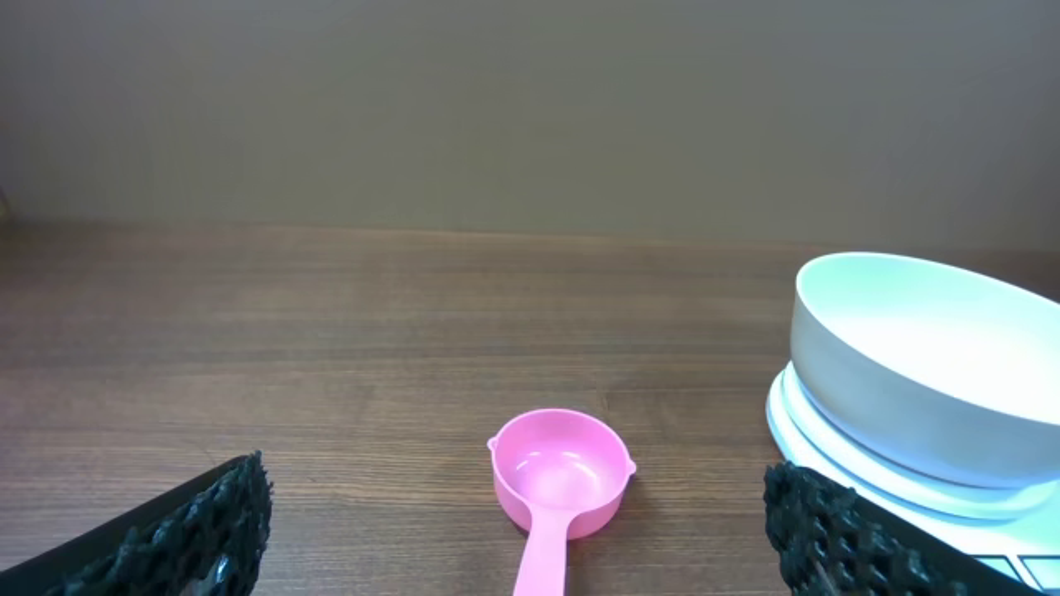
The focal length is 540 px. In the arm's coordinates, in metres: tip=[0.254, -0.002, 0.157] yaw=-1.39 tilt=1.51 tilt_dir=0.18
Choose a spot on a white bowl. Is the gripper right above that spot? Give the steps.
White bowl: pixel (925, 341)
Going straight down, the gripper lands: below the image
Gap right in the image ≈ 0.273 m
Gap up in the image ≈ 0.236 m
Image right, in the arm's axes = (cos(yaw), sin(yaw)) = (cos(-1.39), sin(-1.39)) = (0.180, -0.984)
Image up, in the arm's axes = (-sin(yaw), cos(yaw)) = (0.984, 0.180)
Move = gap right × image right + gap up × image up = 0.273 × (0.180, -0.984) + 0.236 × (0.984, 0.180) = (0.281, -0.226) m
Target = tip + move = (0.254, -0.002) + (0.281, -0.226) = (0.535, -0.228) m
Length of the move = √(0.281² + (-0.226)²) = 0.361 m
Lined up (within 0.02 m)? 0.361 ≥ 0.02, so no
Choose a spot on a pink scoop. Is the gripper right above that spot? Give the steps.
Pink scoop: pixel (565, 466)
Going straight down, the gripper lands: below the image
Gap right in the image ≈ 0.027 m
Gap up in the image ≈ 0.158 m
Image right, in the arm's axes = (cos(yaw), sin(yaw)) = (cos(-1.39), sin(-1.39)) = (0.180, -0.984)
Image up, in the arm's axes = (-sin(yaw), cos(yaw)) = (0.984, 0.180)
Move = gap right × image right + gap up × image up = 0.027 × (0.180, -0.984) + 0.158 × (0.984, 0.180) = (0.160, 0.002) m
Target = tip + move = (0.254, -0.002) + (0.160, 0.002) = (0.414, 0.000) m
Length of the move = √(0.160² + 0.002²) = 0.160 m
Lined up (within 0.02 m)? 0.160 ≥ 0.02, so no
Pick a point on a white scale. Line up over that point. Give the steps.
White scale: pixel (996, 522)
Going straight down, the gripper lands: below the image
Gap right in the image ≈ 0.246 m
Gap up in the image ≈ 0.116 m
Image right, in the arm's axes = (cos(yaw), sin(yaw)) = (cos(-1.39), sin(-1.39)) = (0.180, -0.984)
Image up, in the arm's axes = (-sin(yaw), cos(yaw)) = (0.984, 0.180)
Move = gap right × image right + gap up × image up = 0.246 × (0.180, -0.984) + 0.116 × (0.984, 0.180) = (0.158, -0.221) m
Target = tip + move = (0.254, -0.002) + (0.158, -0.221) = (0.412, -0.223) m
Length of the move = √(0.158² + (-0.221)²) = 0.272 m
Lined up before the move (within 0.02 m)? 0.272 ≥ 0.02, so no
